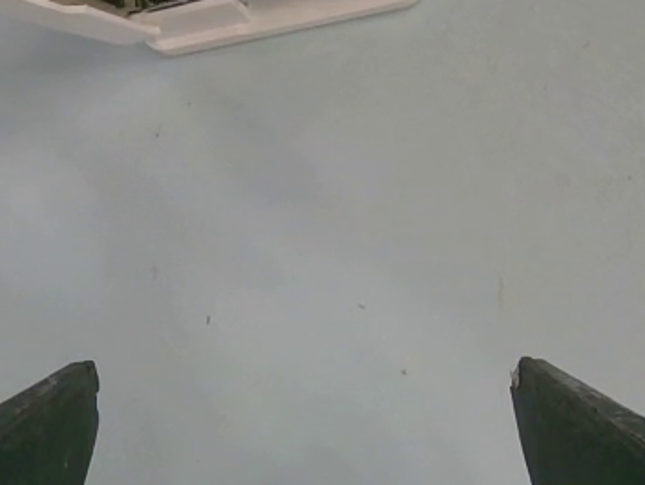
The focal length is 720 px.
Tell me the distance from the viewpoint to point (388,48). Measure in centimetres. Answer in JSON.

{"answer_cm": 24.2}

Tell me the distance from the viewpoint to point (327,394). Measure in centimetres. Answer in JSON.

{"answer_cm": 24.2}

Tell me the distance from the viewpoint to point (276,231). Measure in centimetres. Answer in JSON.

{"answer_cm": 24.9}

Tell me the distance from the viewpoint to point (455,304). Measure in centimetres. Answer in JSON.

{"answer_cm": 23.2}

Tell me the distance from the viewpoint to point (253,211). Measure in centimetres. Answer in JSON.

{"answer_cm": 25.2}

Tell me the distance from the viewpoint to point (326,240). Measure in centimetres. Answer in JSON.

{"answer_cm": 24.4}

